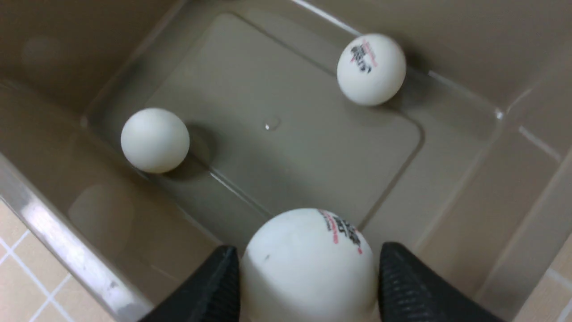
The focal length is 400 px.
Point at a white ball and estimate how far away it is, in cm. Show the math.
Pixel: (372, 66)
Edge pixels: (371, 34), (371, 105)
Size in the image = 105 - 34 = 71 px
True size ≈ 4.0 cm
Distance = focal length × true size / size in the image = 400 × 4.0 / 71 = 22.5 cm
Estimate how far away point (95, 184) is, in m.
0.22
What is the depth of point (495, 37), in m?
0.21
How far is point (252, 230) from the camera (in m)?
0.25
